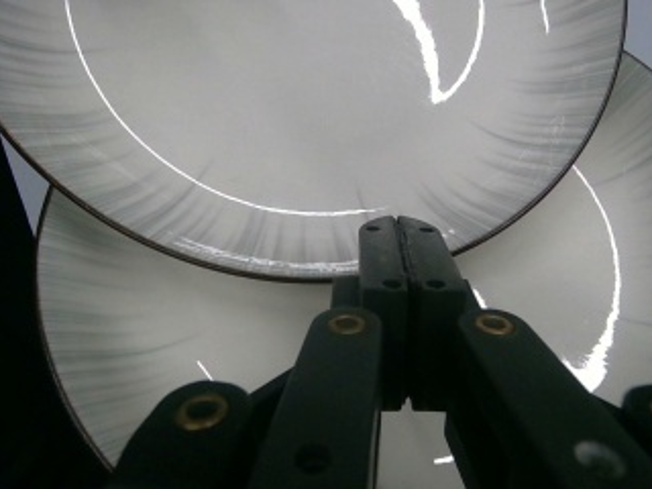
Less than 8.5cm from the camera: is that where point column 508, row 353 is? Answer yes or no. Yes
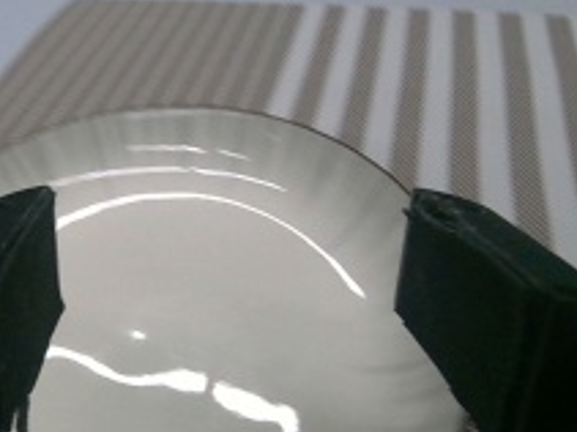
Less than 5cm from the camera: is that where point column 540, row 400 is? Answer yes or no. No
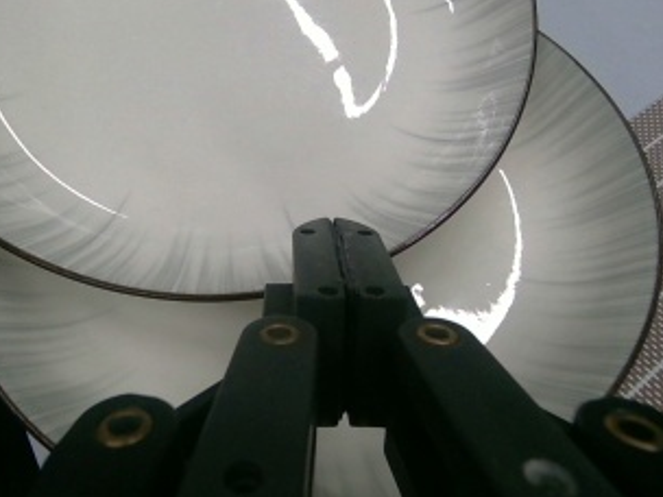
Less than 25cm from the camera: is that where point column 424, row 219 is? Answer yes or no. Yes
